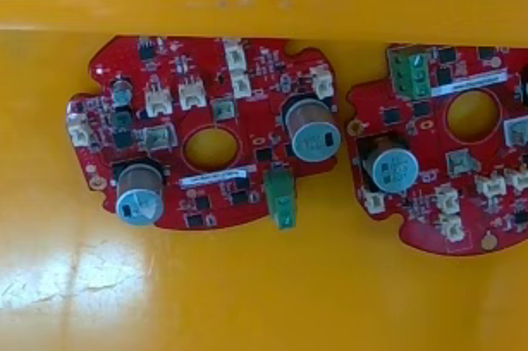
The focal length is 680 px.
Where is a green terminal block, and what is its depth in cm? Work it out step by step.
Pixel: (279, 188)
Endpoints: (279, 169), (279, 227)
Span in pixels = 227 - 169 = 58 px
Actual span ~ 2.1 cm
Depth = focal length * actual span / span in pixels = 680 * 2.1 / 58 = 24.6 cm
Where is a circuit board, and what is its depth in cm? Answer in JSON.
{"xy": [399, 141], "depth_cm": 23.3}
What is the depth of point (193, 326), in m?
0.276
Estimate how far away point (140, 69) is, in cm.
22.0
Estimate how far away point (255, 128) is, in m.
0.235
